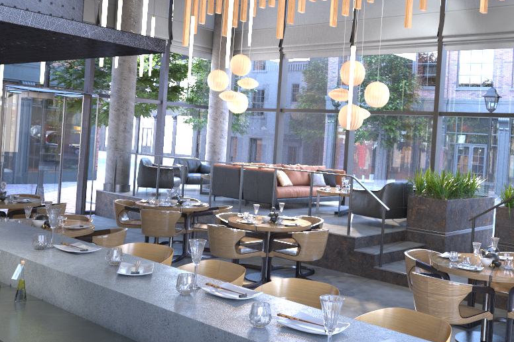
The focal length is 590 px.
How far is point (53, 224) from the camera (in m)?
3.50
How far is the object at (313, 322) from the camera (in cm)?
231.2
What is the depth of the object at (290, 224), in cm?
751.2
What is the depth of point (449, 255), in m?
5.96
